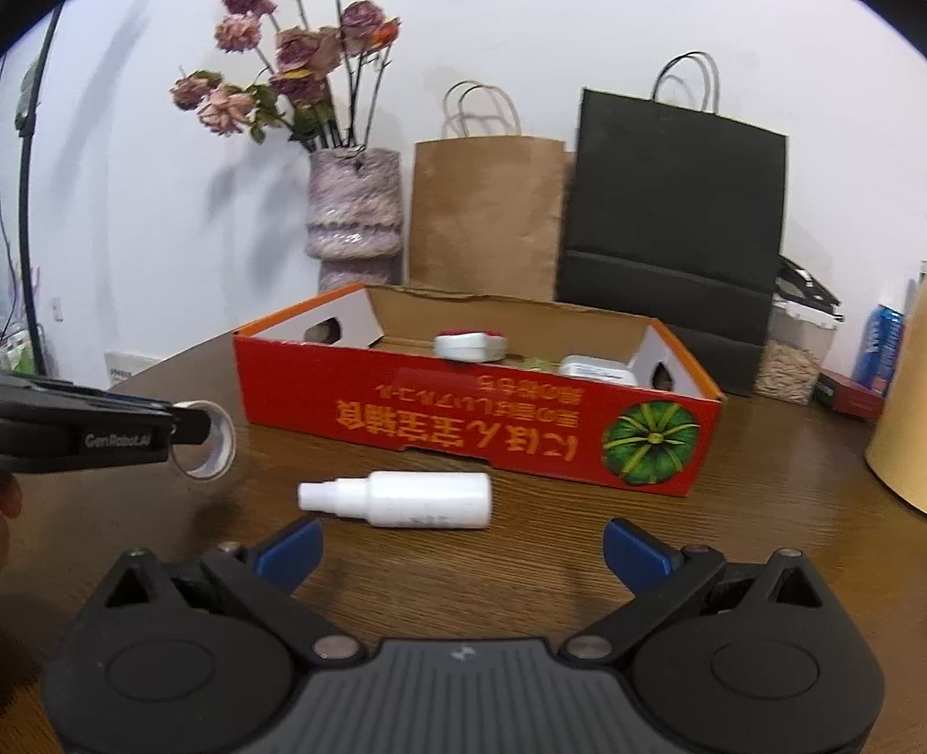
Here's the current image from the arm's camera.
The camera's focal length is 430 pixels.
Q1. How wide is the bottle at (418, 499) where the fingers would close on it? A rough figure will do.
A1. Edge to edge, the bottle at (418, 499) spans 29 millimetres.

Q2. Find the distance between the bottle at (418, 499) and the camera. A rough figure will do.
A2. The distance from the camera to the bottle at (418, 499) is 206 millimetres.

